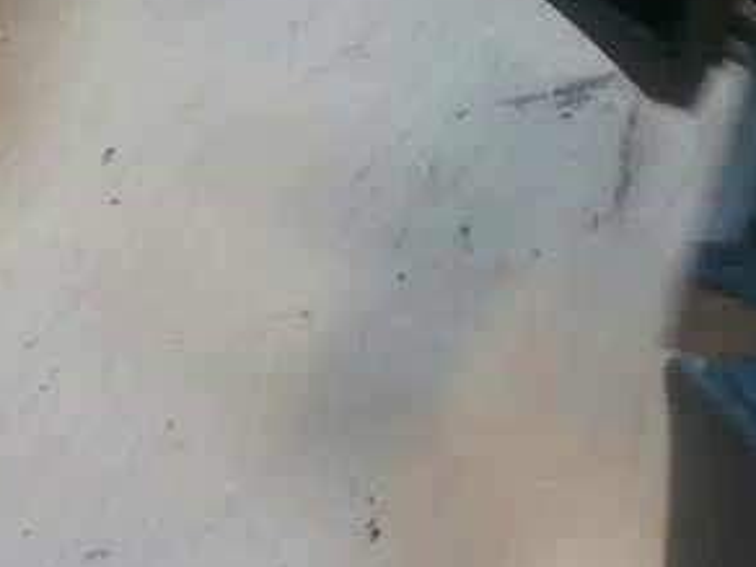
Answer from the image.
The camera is 29.3cm above the tabletop.
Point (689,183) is 0.0cm above the tabletop.
